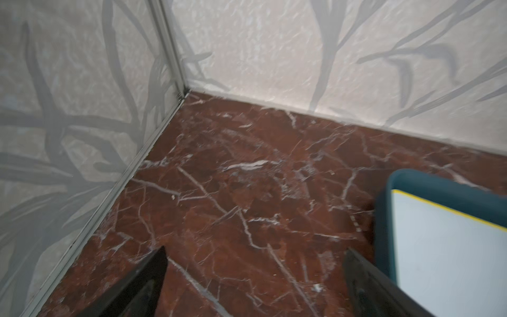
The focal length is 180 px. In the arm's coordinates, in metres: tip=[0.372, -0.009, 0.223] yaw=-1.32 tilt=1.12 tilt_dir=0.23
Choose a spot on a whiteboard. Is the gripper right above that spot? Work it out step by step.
Whiteboard: pixel (449, 247)
Going straight down, the gripper lands at: (245, 286)
Gap right in the picture ≈ 0.353 m
Gap up in the picture ≈ 0.052 m
Picture right, in the arm's axes = (cos(yaw), sin(yaw)) = (cos(-1.32), sin(-1.32)) = (0.248, -0.969)
Picture up, in the arm's axes = (-sin(yaw), cos(yaw)) = (0.969, 0.248)
Move = gap right × picture right + gap up × picture up = 0.353 × (0.248, -0.969) + 0.052 × (0.969, 0.248) = (0.138, -0.329) m
Target = tip + move = (0.372, -0.009) + (0.138, -0.329) = (0.510, -0.338) m
Distance to move = √(0.138² + (-0.329)²) = 0.357 m
Lined up (within 0.02 m)? 0.357 ≥ 0.02, so no
